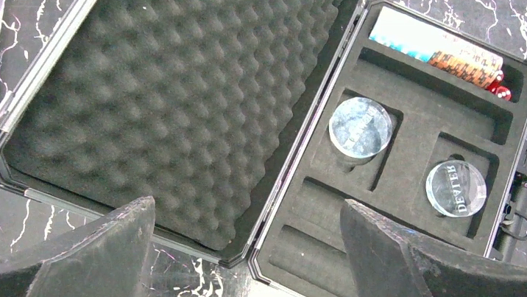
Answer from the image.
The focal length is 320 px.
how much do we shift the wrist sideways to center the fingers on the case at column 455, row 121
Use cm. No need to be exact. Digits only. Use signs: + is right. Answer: 23
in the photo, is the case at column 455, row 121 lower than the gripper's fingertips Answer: no
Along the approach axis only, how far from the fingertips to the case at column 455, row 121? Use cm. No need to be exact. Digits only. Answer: 18
